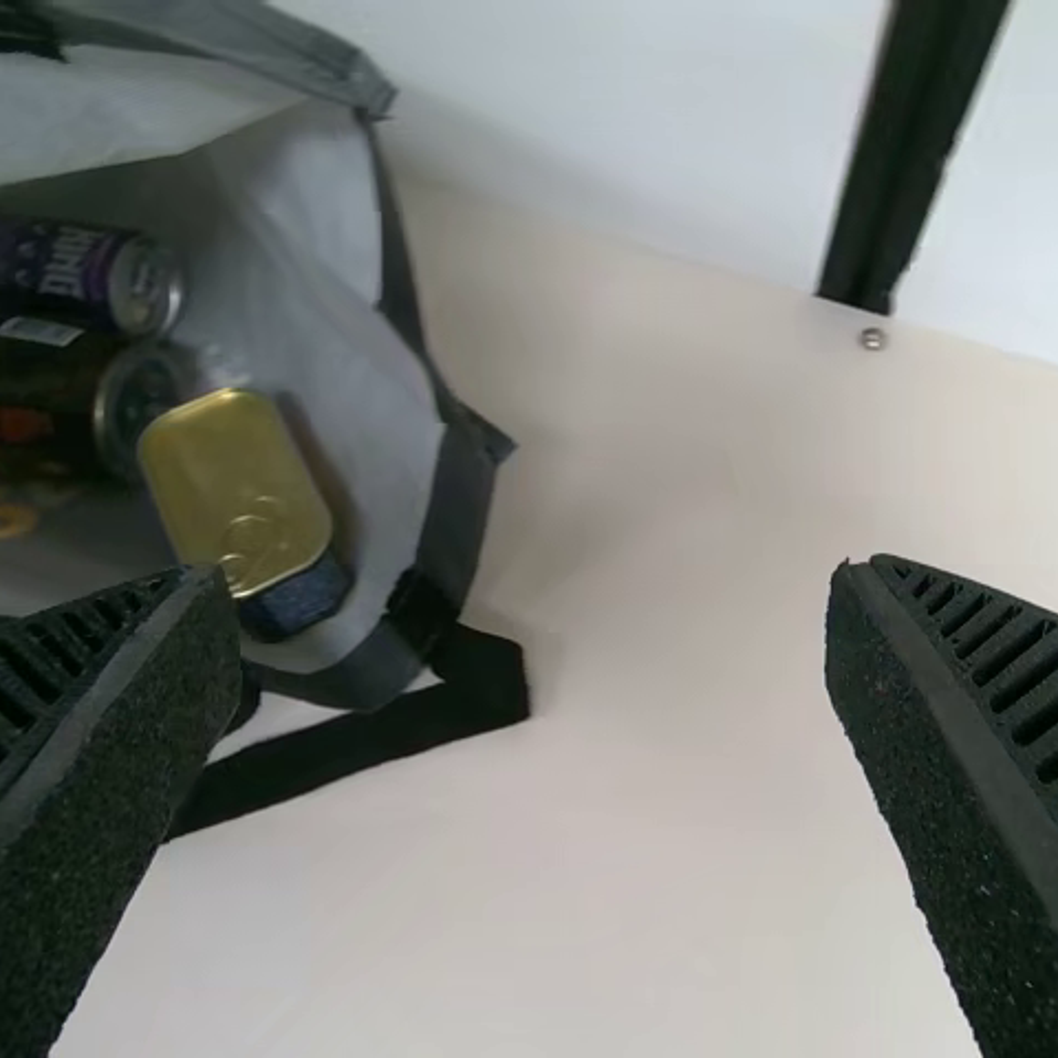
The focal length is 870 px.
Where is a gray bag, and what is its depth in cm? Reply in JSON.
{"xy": [457, 514], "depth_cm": 32.6}
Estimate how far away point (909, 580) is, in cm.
10.5
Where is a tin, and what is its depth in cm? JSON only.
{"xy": [236, 483], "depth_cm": 34.3}
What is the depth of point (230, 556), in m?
0.33
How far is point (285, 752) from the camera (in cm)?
33.2
